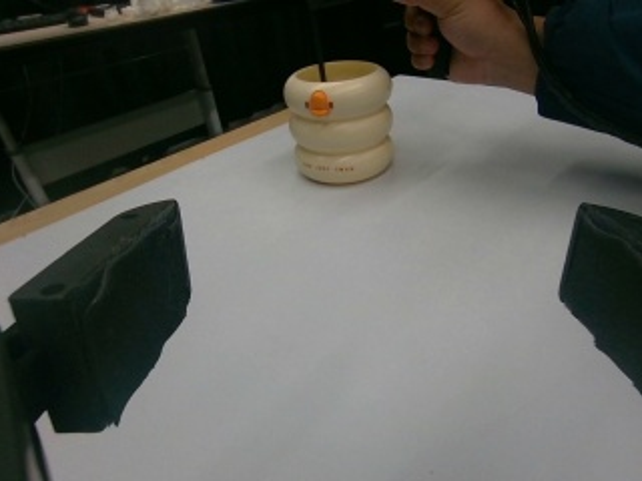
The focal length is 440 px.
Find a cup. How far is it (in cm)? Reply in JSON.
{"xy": [340, 119], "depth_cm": 39.6}
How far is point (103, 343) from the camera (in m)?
0.069
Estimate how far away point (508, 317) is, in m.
0.273
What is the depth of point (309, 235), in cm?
36.7
